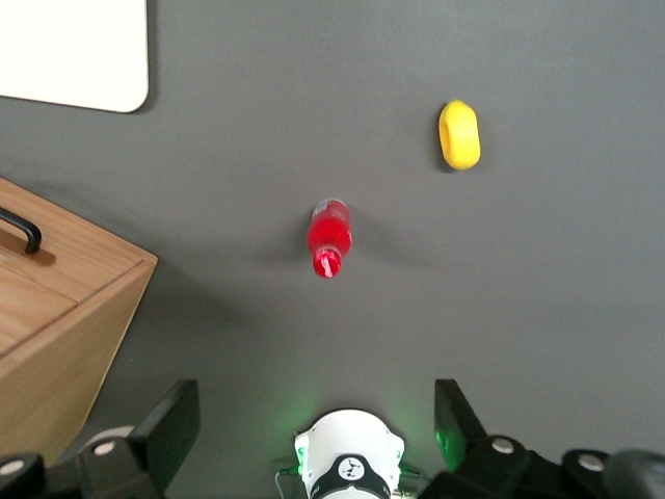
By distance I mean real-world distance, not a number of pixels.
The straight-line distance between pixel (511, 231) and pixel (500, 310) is 5.0in.
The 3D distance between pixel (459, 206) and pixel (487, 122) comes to 4.6in.
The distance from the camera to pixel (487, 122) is 20.7in.
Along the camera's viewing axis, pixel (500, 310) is 24.3in out.
